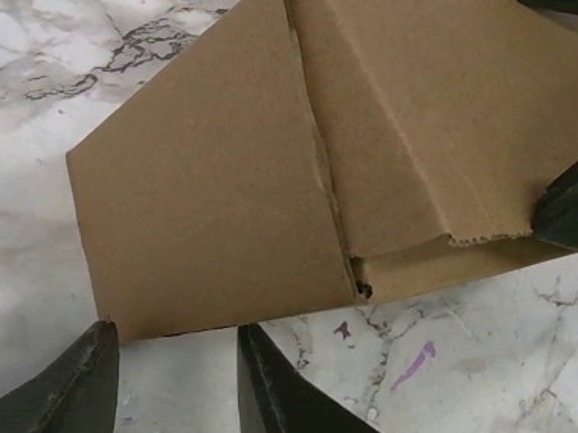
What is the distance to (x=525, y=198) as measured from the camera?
0.10m

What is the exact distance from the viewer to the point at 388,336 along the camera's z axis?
0.22m

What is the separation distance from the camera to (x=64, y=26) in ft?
0.57

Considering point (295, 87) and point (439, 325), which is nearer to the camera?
point (295, 87)

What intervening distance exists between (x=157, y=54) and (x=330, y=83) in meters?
0.11

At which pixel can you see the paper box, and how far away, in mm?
(211, 200), 117 mm

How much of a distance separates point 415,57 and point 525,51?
0.03 m

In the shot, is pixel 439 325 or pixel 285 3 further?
pixel 439 325

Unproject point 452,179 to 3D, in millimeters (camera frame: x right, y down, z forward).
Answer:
(21, -5, 92)

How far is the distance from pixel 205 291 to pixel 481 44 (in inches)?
2.50

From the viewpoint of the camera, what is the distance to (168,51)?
19.3 cm

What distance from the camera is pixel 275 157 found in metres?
0.10

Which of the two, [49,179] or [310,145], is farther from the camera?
[49,179]

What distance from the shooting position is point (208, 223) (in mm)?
118

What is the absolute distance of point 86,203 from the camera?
0.16 metres

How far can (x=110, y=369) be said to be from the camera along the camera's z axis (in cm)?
12.3

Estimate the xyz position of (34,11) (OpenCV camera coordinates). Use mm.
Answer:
(-67, -54, 169)

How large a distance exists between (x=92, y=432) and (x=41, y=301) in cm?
5.9
